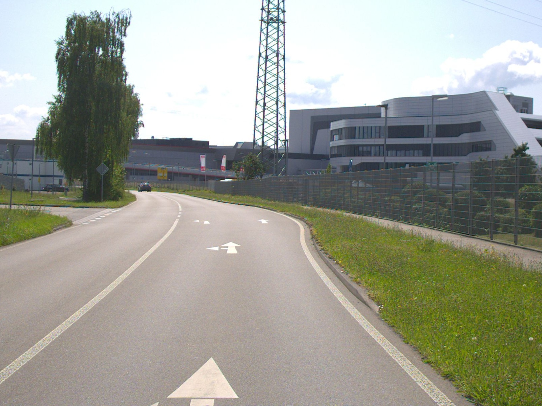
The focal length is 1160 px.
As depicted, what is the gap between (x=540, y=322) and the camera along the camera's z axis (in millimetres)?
11855

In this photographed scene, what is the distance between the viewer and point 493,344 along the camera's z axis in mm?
10436

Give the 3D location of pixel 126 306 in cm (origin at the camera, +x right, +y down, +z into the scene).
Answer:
(-181, 129, 1459)

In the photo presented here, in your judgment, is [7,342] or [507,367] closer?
[507,367]

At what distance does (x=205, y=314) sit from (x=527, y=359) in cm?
513

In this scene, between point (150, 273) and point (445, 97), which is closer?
point (150, 273)

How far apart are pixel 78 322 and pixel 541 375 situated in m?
5.81

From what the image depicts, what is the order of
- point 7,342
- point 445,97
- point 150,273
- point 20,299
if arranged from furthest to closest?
point 445,97, point 150,273, point 20,299, point 7,342

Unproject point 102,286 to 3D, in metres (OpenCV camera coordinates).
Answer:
(-2.52, 1.24, 17.31)

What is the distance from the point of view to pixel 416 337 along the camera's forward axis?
1140 cm

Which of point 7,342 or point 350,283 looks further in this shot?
point 350,283

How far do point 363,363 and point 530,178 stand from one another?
59.5ft

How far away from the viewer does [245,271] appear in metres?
20.3

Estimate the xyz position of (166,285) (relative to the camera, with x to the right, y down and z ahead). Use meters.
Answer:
(-1.58, 1.23, 17.45)

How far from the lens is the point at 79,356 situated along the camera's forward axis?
1038cm

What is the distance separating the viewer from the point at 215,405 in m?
8.10

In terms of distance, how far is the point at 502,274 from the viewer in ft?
57.6

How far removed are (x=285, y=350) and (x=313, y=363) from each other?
86 cm

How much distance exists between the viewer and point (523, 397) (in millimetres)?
7886

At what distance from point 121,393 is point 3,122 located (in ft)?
196

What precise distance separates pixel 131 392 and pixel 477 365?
111 inches

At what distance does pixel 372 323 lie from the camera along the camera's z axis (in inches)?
508

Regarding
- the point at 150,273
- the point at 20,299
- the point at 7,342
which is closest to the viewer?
the point at 7,342
